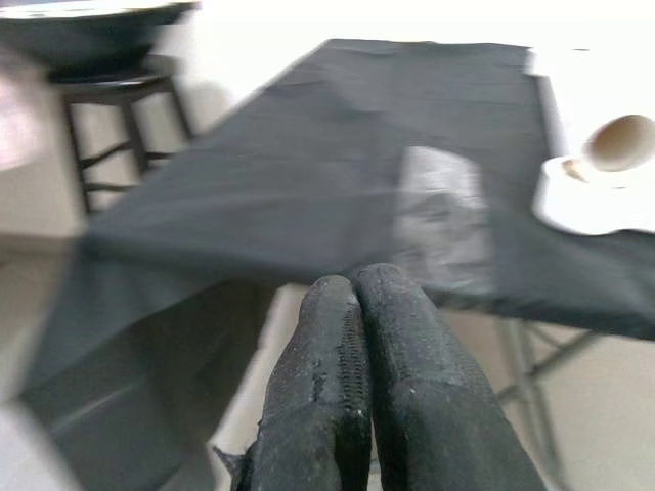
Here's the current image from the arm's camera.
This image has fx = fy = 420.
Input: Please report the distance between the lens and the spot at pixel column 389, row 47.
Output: 790 mm
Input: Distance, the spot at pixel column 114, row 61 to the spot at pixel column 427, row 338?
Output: 917 mm
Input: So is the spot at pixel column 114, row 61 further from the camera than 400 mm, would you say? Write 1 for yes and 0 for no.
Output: 1
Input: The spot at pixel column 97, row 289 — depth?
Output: 261 mm
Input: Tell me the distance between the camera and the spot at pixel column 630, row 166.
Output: 296 mm
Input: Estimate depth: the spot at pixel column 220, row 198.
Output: 304 mm
